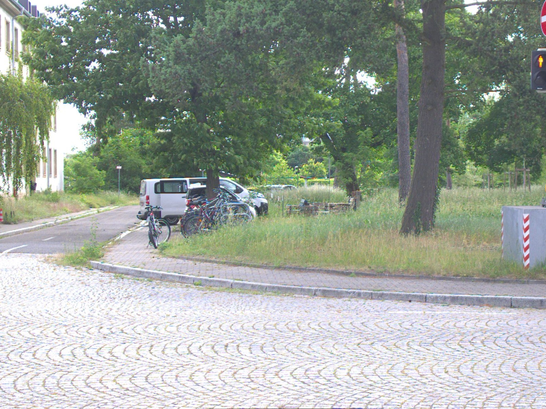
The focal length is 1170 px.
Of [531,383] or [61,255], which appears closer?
[531,383]

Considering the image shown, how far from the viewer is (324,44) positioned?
21297 mm

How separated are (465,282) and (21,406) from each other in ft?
34.2

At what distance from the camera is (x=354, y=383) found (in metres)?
8.86

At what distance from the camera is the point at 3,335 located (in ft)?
38.4

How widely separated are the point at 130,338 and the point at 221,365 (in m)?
1.96

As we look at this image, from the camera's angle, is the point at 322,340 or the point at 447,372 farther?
the point at 322,340

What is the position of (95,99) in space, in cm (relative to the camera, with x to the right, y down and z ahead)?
(-542, -321, 3575)

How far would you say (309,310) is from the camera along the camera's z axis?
14.1m

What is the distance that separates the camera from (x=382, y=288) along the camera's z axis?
16.8 metres

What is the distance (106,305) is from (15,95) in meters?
33.7

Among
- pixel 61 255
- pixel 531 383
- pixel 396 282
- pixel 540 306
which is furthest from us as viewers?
pixel 61 255

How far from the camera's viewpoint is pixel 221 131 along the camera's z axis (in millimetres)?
39068

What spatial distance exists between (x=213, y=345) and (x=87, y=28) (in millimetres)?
27643

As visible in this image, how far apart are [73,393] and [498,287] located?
958cm

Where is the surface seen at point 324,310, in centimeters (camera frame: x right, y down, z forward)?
(62, 127, 1407)

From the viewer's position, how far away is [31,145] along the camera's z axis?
48.7m

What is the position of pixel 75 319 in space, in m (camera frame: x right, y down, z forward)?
(-2.21, 1.28, 13.10)

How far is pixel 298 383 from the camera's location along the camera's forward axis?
29.1ft

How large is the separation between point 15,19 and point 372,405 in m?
62.4

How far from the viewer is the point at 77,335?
11.5 metres

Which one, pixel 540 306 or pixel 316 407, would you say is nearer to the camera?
pixel 316 407

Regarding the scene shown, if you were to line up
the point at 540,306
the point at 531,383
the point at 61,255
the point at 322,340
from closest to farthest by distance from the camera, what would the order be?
the point at 531,383, the point at 322,340, the point at 540,306, the point at 61,255
